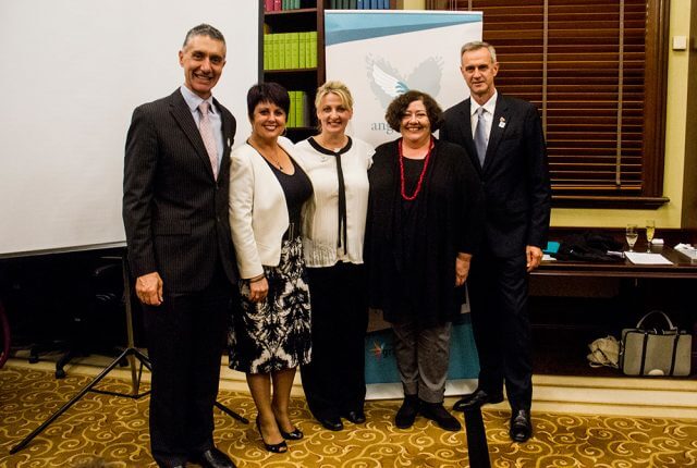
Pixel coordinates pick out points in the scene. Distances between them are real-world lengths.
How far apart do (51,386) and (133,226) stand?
5.66 feet

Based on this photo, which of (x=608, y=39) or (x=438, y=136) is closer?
(x=438, y=136)

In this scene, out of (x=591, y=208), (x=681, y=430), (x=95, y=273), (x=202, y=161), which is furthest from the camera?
(x=591, y=208)

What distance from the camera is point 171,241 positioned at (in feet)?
6.80

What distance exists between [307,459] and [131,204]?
1192 millimetres

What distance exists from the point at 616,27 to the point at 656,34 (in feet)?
0.72

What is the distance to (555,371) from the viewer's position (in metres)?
3.34

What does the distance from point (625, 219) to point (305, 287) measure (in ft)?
7.54

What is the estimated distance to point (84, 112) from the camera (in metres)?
2.48

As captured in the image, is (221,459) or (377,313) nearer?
(221,459)

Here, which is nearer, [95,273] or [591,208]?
[95,273]

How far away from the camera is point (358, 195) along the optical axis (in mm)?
2557

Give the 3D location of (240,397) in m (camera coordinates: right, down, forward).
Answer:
(-0.54, 0.81, 3.05)

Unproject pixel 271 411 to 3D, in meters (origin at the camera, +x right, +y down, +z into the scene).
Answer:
(-0.31, 0.72, 2.50)

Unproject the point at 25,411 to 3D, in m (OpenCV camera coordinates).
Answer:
(-1.54, 0.85, 2.93)

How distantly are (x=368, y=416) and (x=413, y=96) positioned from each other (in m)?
1.44

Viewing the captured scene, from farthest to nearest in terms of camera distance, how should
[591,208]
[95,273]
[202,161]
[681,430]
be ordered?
[591,208] → [95,273] → [681,430] → [202,161]

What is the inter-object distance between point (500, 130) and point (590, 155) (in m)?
1.44

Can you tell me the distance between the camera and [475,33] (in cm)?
301

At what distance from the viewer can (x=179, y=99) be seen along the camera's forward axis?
2080 mm

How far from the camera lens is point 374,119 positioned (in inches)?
119

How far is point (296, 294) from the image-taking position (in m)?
2.43

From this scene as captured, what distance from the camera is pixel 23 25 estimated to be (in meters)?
2.32
